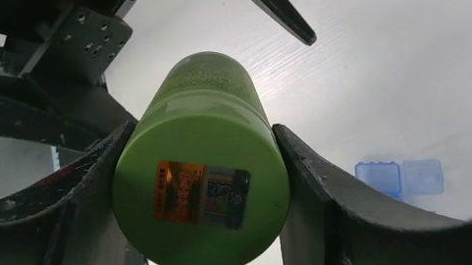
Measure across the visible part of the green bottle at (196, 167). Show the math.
Physical span ~ 4.7 cm
Edges: (113, 199), (274, 139)
Apparent span = sqrt((274 - 113)**2 + (199 - 139)**2) = 172 px
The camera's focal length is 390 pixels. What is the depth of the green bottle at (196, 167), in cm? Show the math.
Depth = focal length * physical span / apparent span = 390 * 4.7 / 172 = 10.7 cm
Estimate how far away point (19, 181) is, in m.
0.620
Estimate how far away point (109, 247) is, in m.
0.102
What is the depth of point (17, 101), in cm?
14.4
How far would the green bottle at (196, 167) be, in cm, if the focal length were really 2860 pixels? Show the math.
Depth = focal length * physical span / apparent span = 2860 * 4.7 / 172 = 78.2 cm
